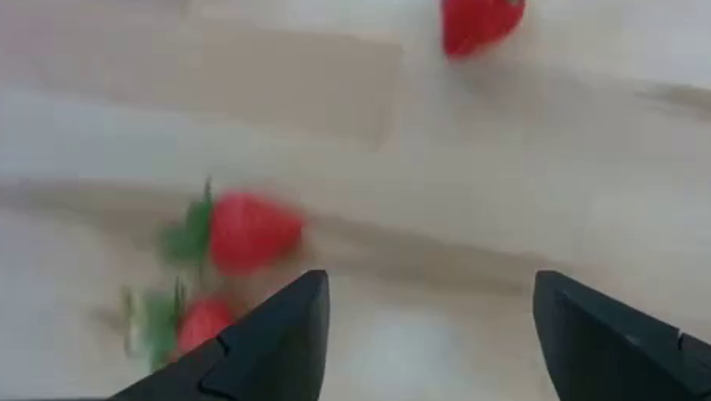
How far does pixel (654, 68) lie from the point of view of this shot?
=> 18.3 cm
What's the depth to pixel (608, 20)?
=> 18.7 cm
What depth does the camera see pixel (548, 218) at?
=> 18.9 cm
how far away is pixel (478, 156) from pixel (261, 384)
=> 15.1 cm
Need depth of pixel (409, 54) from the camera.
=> 20.3 cm
